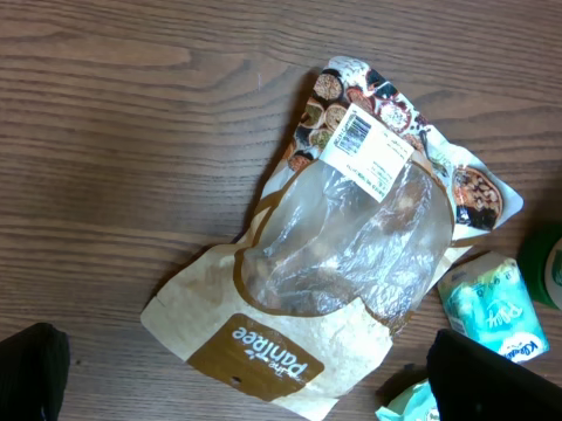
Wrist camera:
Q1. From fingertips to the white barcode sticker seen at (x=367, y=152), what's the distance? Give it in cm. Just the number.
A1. 16.0

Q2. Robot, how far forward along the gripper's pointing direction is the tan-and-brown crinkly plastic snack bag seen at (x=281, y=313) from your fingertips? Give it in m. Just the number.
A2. 0.104

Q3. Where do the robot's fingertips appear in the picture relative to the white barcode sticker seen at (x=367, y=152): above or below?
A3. below

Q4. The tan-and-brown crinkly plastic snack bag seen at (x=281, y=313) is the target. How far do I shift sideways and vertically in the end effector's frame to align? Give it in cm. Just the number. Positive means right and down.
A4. (2.2, 8.0)

